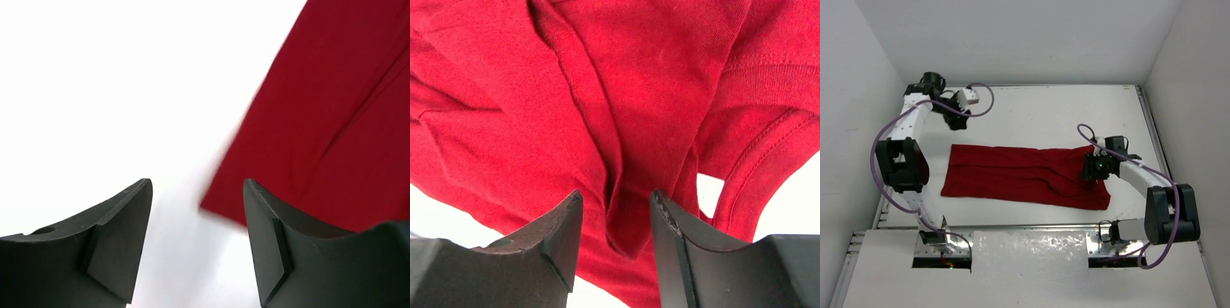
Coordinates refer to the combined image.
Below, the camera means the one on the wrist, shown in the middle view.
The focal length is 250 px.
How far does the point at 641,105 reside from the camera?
0.457 feet

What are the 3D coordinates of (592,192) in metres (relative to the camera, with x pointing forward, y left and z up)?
(0.173, 0.015, -0.024)

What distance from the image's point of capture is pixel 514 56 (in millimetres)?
156

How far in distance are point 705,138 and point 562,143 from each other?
87 mm

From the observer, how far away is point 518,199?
0.191 metres

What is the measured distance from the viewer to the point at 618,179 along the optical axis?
0.505 ft

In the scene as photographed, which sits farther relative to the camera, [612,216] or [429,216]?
[429,216]

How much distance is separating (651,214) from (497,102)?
0.407 feet

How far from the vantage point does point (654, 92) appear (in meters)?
0.134

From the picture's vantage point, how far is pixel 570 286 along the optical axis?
0.107 meters

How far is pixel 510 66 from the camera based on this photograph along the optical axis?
159 mm

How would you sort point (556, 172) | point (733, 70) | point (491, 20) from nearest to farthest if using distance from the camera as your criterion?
1. point (733, 70)
2. point (491, 20)
3. point (556, 172)

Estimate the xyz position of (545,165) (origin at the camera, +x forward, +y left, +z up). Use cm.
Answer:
(18.3, 5.0, -0.6)

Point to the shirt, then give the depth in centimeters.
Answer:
[621, 128], 14.9 centimeters

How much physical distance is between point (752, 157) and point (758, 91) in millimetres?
36

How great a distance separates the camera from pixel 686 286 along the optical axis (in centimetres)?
6.9

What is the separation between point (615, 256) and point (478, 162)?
0.126m

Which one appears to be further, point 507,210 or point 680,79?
point 507,210
